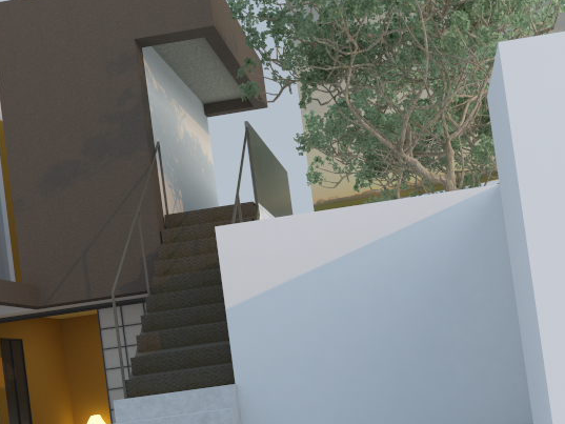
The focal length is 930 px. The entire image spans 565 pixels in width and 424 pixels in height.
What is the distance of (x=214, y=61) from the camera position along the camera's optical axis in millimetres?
13304

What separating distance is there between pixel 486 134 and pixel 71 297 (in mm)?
8744

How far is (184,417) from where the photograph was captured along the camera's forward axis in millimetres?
8390

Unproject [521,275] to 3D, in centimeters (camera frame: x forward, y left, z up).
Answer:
(499, -130, -34)

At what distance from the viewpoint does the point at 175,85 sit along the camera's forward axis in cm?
1344

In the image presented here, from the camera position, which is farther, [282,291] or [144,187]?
[144,187]

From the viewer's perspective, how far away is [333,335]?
8.65 m

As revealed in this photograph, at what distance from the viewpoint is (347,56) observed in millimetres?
10857

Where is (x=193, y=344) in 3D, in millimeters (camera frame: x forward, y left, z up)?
(9548, 920, -1361)

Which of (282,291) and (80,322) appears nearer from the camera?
(282,291)

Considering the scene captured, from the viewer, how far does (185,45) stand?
1260 cm

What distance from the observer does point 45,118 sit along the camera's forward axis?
11749 millimetres

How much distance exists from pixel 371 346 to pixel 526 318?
145 inches

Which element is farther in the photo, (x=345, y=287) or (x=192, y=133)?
(x=192, y=133)

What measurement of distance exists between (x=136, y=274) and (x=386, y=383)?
13.0ft

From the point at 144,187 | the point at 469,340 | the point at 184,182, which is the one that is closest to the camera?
the point at 469,340

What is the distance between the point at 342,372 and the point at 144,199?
3.93 m

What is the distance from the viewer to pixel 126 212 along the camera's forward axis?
11405 mm

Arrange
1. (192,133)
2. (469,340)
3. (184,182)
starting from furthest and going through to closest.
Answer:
(192,133) → (184,182) → (469,340)

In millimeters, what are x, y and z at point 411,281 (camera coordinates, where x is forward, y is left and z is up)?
(8611, -1207, -642)

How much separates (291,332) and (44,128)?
15.5ft

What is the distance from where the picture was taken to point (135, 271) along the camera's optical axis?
11271 millimetres

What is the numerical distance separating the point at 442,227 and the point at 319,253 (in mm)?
1178
